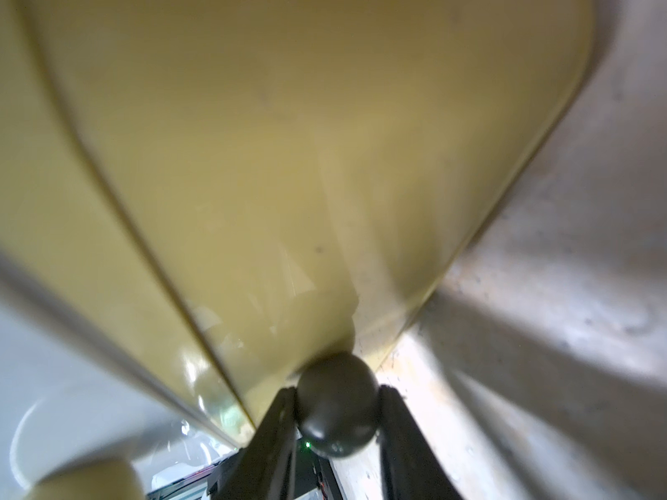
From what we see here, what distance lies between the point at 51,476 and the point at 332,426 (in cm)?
7.0

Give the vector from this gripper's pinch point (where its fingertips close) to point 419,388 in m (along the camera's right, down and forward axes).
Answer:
(0.033, 0.000, 0.011)

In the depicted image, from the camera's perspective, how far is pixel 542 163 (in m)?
0.051

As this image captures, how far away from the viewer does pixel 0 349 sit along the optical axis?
0.128 feet

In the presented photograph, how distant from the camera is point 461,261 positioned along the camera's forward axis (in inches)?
2.90

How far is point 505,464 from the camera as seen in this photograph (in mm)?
75

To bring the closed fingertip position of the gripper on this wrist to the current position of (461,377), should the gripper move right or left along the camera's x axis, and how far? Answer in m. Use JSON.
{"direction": "right", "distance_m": 0.038}

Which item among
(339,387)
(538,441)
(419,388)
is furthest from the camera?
(419,388)

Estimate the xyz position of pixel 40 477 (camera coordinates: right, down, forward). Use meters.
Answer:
(-0.069, 0.050, 0.066)

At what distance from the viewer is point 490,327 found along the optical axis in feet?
0.229

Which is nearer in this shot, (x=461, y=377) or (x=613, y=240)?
(x=613, y=240)

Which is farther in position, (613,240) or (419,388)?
(419,388)

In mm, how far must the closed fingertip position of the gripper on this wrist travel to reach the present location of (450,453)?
43

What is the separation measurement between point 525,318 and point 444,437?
0.196 feet

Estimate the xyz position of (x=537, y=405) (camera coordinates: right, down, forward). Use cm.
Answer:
(4.5, 3.2, 6.3)

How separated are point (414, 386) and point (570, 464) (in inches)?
2.15

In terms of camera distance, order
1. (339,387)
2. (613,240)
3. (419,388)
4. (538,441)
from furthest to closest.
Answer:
(419,388), (339,387), (538,441), (613,240)

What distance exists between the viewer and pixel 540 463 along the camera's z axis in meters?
0.065

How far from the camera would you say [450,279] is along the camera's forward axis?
7.9 centimetres

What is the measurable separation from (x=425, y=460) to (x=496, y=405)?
24mm

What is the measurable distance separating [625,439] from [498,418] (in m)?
0.028

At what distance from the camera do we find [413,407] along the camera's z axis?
4.51 inches

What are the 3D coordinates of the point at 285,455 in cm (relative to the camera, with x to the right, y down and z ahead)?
(-1.3, 5.0, 7.5)

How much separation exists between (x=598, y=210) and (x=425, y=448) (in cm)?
5.9

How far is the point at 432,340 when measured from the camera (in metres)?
0.093
